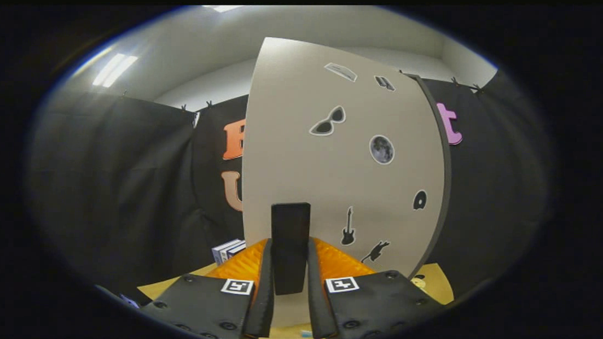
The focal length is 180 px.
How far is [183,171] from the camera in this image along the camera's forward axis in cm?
110.2

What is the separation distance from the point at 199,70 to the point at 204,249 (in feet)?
10.38

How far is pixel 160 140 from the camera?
3.125ft

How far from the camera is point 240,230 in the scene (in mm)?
1050

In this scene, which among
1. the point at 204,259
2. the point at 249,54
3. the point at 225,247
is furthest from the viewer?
the point at 249,54

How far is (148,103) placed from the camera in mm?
828

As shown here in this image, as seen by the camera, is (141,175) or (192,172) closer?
(141,175)

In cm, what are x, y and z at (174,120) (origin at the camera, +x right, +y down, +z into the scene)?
(-96.3, -46.0, 108.3)

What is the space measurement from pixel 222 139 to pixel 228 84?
6.409 ft

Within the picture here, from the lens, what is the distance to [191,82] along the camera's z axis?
249.0 cm

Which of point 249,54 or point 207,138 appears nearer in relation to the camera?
point 207,138

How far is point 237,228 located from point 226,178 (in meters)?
0.38

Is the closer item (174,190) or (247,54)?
(174,190)

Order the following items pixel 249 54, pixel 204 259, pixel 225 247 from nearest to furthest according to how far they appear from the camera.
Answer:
pixel 225 247
pixel 204 259
pixel 249 54

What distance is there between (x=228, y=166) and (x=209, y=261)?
2.693 ft

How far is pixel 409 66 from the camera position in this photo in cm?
192.7

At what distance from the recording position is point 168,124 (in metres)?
1.03

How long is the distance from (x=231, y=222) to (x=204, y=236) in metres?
0.28

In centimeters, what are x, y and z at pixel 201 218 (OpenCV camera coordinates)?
(-71.4, 40.1, 109.8)

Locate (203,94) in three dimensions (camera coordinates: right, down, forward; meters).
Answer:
(-1.614, -1.498, 2.461)

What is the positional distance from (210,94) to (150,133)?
2001 mm

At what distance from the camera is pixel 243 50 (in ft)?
6.95

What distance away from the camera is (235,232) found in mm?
1071
